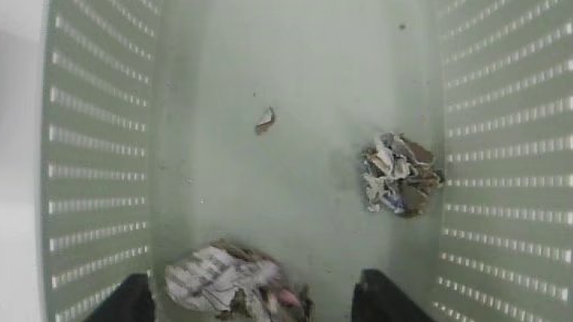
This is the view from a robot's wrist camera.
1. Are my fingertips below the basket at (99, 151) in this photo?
Yes
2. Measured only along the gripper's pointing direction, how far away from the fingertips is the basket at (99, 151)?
85 millimetres
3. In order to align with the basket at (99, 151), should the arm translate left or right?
Left
